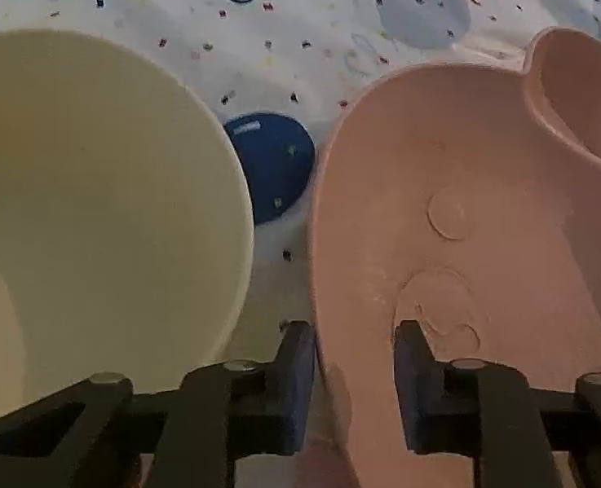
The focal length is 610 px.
Estimate how far from the lens the point at (475, 143) is. (Unit: meters)
=> 0.214
In this image, which is closer: the point at (229, 393) or the point at (483, 30)?
=> point at (229, 393)
Compute the depth of the point at (207, 257) in camera coordinates. (Unit: meters)
=> 0.153
What's nearer the camera in this picture, the point at (288, 369) or the point at (527, 131)?
=> point at (288, 369)
Distance of the point at (460, 320) from the lens? (Unit: meters)
=> 0.204
how far between the point at (527, 131) and the point at (207, 257)
(Unit: meters)
=> 0.133
